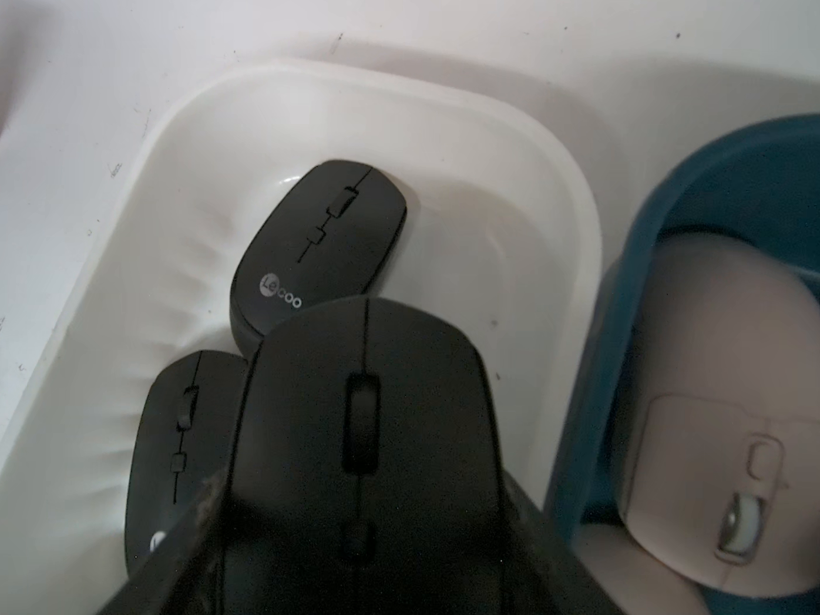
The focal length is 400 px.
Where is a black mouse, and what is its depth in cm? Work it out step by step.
Position in the image: (320, 248)
Opposite edges: (243, 354), (380, 171)
Apparent span = sqrt((380 - 243)^2 + (354 - 171)^2) = 229 px
True span ≈ 9.5 cm
Distance = focal length * true span / apparent span = 400 * 9.5 / 229 = 16.6 cm
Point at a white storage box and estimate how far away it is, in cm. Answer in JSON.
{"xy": [496, 256], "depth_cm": 17.2}
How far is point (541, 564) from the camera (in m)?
0.067
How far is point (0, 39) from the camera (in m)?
0.293
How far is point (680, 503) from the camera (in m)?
0.121
